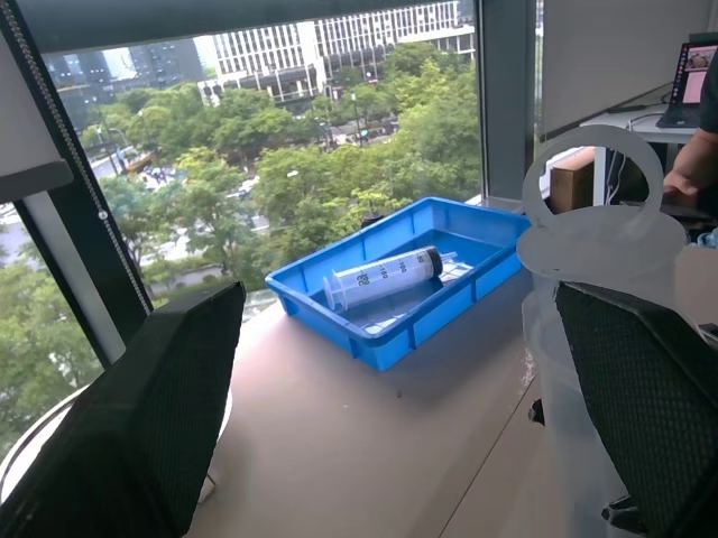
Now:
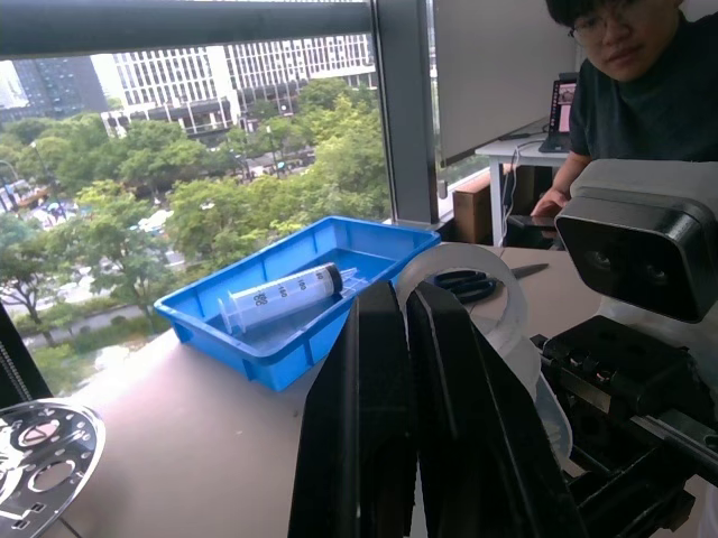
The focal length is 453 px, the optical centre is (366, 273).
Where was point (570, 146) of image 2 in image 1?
[697, 121]
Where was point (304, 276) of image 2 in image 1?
[405, 258]
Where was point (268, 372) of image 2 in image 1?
[373, 353]
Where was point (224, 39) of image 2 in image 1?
[326, 12]
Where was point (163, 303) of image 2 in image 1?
[273, 278]
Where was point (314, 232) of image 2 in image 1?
[413, 213]
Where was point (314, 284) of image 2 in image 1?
[415, 267]
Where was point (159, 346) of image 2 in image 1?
[268, 317]
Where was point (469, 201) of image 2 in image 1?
[568, 179]
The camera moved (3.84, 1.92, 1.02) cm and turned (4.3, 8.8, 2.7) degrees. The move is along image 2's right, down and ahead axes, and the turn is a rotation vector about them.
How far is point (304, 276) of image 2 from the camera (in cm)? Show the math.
In image 1: (405, 258)
Lens distortion: small
Corrected for the turn = (405, 258) rotated by (-4.3, -8.8, -2.7) degrees = (335, 292)
Parallax in x = 335 - 304 = 31 px
Pixels from centre = 335 - 366 = -31 px
Depth = (focal length * move right - pixels from centre * move ahead) / parallax = (453 * 3.84 - (-31) * 1.02) / 31 = (1739.52 - (-31.62)) / 31 = 1771.14 / 31 = 57.1 cm
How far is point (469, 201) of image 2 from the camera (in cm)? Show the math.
In image 1: (568, 179)
Lens distortion: small
Corrected for the turn = (568, 179) rotated by (-4.3, -8.8, -2.7) degrees = (484, 211)
Parallax in x = 484 - 469 = 15 px
Pixels from centre = 484 - 366 = 118 px
Depth = (focal length * move right - pixels from centre * move ahead) / parallax = (453 * 3.84 - 118 * 1.02) / 15 = (1739.52 - 120.36) / 15 = 1619.16 / 15 = 107.9 cm
